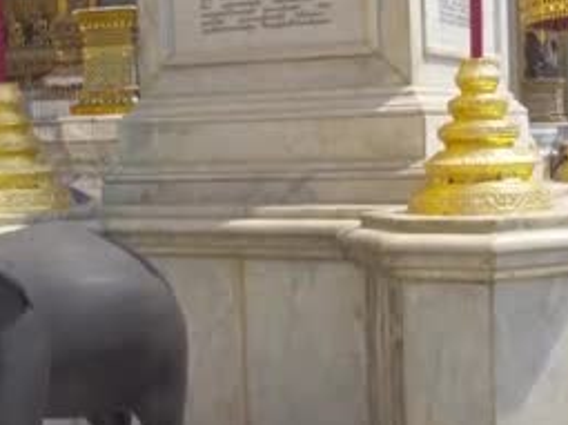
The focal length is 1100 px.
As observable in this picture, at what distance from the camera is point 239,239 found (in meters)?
4.23

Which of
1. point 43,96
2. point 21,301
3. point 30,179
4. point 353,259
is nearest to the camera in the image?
point 21,301

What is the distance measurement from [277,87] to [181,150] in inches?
19.9

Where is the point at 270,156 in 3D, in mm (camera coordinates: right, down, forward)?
(-51, -222, 4397)

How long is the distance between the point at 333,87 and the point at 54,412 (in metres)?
1.74

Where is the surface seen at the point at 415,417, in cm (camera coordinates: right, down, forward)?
(43, 67, 355)

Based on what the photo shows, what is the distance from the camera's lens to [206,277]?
4.37 meters

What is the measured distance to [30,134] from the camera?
4.72 meters

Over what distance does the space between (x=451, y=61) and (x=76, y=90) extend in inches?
406

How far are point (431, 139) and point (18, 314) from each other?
1.77 meters

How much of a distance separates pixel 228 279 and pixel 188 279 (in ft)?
0.60

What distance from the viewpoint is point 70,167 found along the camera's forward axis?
964 centimetres

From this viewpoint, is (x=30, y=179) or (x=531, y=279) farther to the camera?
(x=30, y=179)

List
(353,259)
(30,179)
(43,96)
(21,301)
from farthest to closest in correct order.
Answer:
(43,96) → (30,179) → (353,259) → (21,301)

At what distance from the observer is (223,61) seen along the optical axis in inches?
179

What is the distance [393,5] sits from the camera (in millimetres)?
4133

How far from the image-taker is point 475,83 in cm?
349

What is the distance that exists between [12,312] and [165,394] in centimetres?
71

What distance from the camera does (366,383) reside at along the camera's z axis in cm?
408

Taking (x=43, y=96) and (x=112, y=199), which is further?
(x=43, y=96)

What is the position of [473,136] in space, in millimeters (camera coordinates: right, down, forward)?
(605, -242, 3470)

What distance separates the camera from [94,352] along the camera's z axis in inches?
127
